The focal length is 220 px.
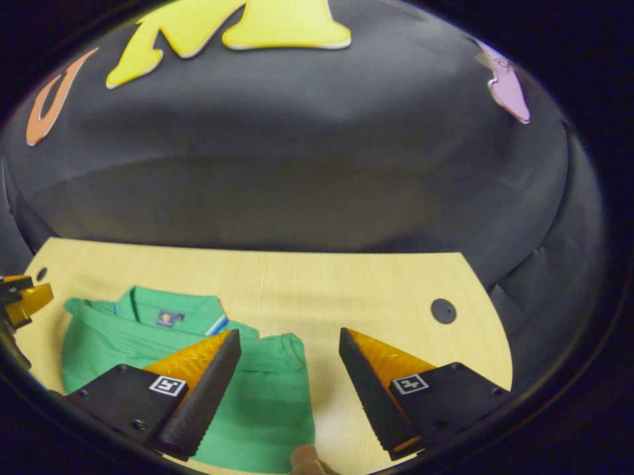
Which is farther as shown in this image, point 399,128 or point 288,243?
point 288,243

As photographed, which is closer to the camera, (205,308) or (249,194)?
(205,308)

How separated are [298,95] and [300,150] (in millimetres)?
83

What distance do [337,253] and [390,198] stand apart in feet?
0.49

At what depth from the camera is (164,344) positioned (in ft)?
0.58

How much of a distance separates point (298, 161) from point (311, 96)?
0.10 metres

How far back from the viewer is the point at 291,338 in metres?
0.23

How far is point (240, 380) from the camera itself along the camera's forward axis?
169mm

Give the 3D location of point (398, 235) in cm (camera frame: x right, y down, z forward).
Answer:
(15.1, -0.4, 37.2)

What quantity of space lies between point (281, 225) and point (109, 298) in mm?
328

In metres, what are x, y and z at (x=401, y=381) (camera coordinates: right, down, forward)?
(0.040, 0.069, 0.066)

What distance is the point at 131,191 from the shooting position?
0.24 m

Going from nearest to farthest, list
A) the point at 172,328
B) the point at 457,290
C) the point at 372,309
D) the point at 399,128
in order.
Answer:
the point at 172,328, the point at 399,128, the point at 372,309, the point at 457,290

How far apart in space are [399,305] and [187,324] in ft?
0.97

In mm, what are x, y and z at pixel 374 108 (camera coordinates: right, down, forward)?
(79, -180, 212)

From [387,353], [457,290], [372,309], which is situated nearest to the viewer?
[387,353]

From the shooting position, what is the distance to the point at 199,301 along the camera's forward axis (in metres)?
0.24

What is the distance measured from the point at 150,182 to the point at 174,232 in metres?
0.12

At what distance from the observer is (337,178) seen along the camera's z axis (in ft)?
0.92

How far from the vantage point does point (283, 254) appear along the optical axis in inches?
13.97

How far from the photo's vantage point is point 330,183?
285mm

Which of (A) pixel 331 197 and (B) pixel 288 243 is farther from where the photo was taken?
(B) pixel 288 243

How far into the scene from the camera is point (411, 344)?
0.23 metres
